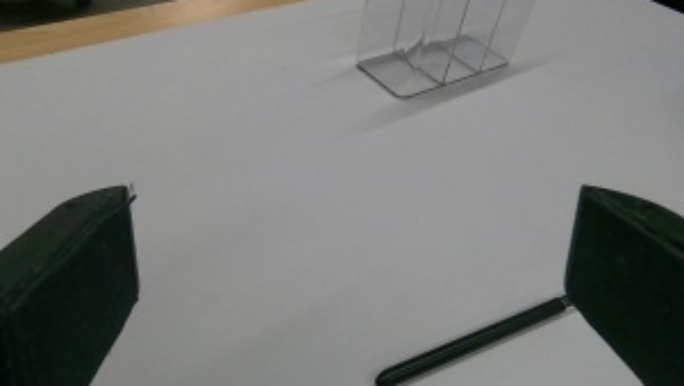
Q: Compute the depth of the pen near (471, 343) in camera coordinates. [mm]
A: 227
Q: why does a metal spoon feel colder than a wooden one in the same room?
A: Metal conducts heat away from your hand faster than wood does.
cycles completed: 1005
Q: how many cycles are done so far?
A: 1005 cycles are done.
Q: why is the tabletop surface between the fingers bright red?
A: It isn't red, that surface is white.
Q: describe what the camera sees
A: Two dark gripper fingers frame a white surface with a slim black stick-like object near the right finger and a clear divided holder farther back.
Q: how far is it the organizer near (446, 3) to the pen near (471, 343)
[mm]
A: 217
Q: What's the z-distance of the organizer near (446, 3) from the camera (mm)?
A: 327
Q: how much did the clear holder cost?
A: Can't tell from the photo.
